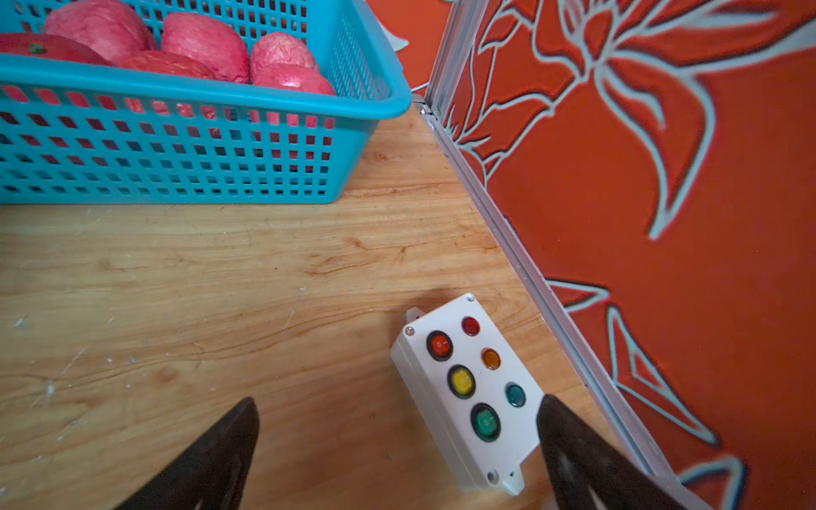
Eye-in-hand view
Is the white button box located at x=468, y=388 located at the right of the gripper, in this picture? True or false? True
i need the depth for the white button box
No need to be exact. 16 centimeters
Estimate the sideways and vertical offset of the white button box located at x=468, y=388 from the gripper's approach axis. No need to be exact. Right: 4 centimeters / down: 5 centimeters
